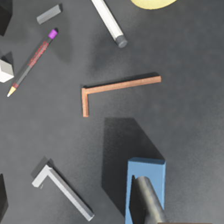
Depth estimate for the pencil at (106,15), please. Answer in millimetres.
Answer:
around 221 millimeters
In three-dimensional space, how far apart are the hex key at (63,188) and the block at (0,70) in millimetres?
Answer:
around 162 millimeters
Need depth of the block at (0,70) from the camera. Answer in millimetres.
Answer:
around 237 millimeters
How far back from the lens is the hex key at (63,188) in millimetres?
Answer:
around 210 millimeters
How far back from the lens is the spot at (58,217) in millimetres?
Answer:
around 216 millimeters
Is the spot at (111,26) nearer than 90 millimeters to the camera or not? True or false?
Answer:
false
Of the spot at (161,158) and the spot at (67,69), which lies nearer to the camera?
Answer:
the spot at (161,158)
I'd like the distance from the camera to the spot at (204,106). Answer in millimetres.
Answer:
around 194 millimeters
